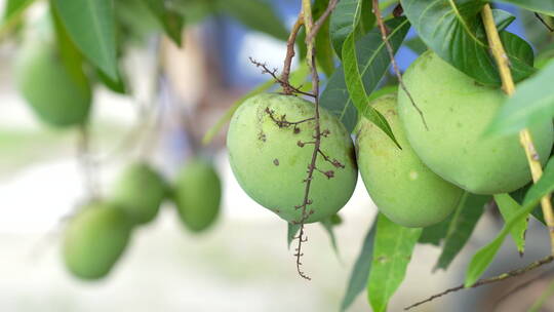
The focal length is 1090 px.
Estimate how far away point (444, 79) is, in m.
0.772
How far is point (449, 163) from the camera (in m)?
0.761
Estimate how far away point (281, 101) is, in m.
0.818
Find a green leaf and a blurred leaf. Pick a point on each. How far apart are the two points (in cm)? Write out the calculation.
Green leaf: at (360, 88), depth ≈ 79.1 cm
Blurred leaf: at (366, 70), depth ≈ 85.9 cm
Difference in the image plane ≈ 2.1 cm
Depth difference = 85.9 − 79.1 = 6.8 cm
Distance = √(difference in the image plane² + depth difference²) = √(2.1² + 6.8²) = 7.1 cm
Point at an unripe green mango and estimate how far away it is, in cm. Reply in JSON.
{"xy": [400, 173], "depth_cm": 81.4}
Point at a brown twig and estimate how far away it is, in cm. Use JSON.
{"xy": [290, 54], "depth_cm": 80.6}
